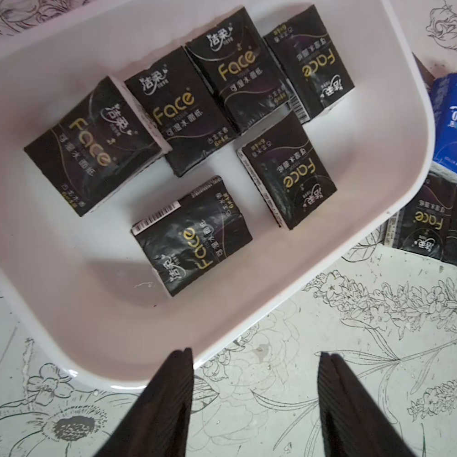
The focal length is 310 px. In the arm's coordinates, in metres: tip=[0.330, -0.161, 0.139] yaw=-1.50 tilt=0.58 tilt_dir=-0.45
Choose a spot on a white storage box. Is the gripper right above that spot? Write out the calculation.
White storage box: pixel (398, 83)
Going straight down, the gripper lands at: (203, 281)
Gap right in the picture ≈ 0.117 m
Gap up in the picture ≈ 0.120 m
Picture right, in the arm's axes = (cos(yaw), sin(yaw)) = (cos(-1.50), sin(-1.50)) = (0.071, -0.997)
Picture up, in the arm's axes = (-sin(yaw), cos(yaw)) = (0.997, 0.071)
Move = gap right · picture right + gap up · picture up = 0.117 · (0.071, -0.997) + 0.120 · (0.997, 0.071) = (0.128, -0.108) m
Goal = tip + move = (0.330, -0.161) + (0.128, -0.108) = (0.458, -0.269) m
Length of the move = √(0.128² + (-0.108)²) = 0.167 m
Lined up (within 0.02 m)? 0.167 ≥ 0.02, so no
